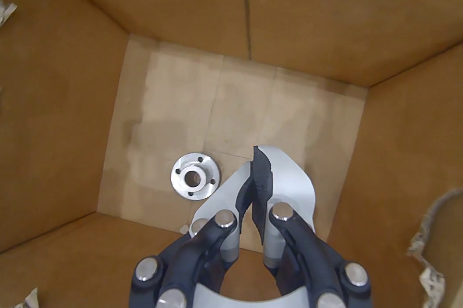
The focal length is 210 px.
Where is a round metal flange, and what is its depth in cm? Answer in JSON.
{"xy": [194, 176], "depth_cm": 24.8}
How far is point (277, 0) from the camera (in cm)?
12.9
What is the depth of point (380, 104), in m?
0.208
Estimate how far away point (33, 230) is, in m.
0.177
